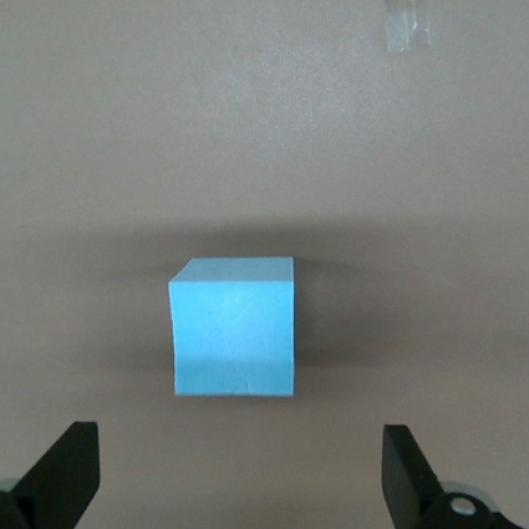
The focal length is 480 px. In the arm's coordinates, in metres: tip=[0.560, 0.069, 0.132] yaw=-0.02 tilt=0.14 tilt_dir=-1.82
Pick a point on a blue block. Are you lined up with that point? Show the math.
Blue block: at (232, 305)
Spot straight below the gripper: (256, 344)
Gap right in the picture ≈ -0.010 m
Gap up in the picture ≈ 0.020 m
Picture right, in the arm's axes = (cos(yaw), sin(yaw)) = (cos(-0.02), sin(-0.02)) = (1.000, -0.020)
Picture up, in the arm's axes = (-sin(yaw), cos(yaw)) = (0.020, 1.000)
Move = gap right · picture right + gap up · picture up = -0.010 · (1.000, -0.020) + 0.020 · (0.020, 1.000) = (-0.010, 0.020) m
Goal = tip + move = (0.560, 0.069) + (-0.010, 0.020) = (0.550, 0.089) m
Length of the move = √((-0.010)² + 0.020²) = 0.022 m
Lined up (within 0.02 m)? 0.022 ≥ 0.02, so no
